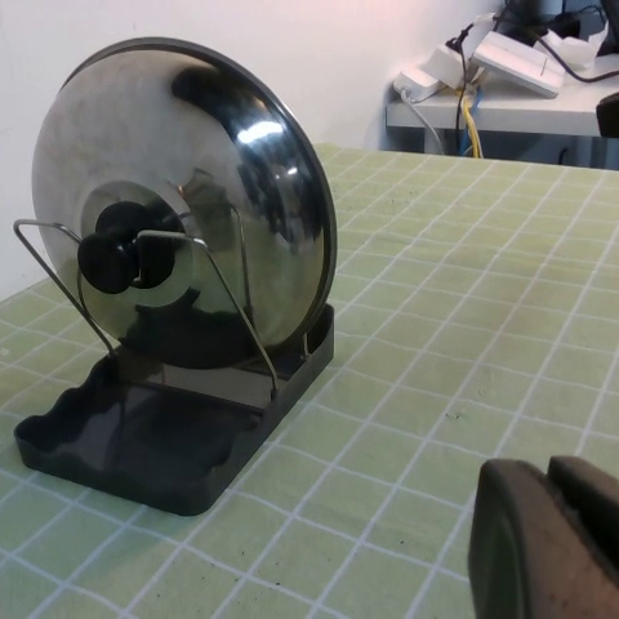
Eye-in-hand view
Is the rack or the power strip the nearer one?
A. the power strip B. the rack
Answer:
B
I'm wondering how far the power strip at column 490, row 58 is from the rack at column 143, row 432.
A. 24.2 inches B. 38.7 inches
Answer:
B
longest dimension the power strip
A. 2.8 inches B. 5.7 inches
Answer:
B
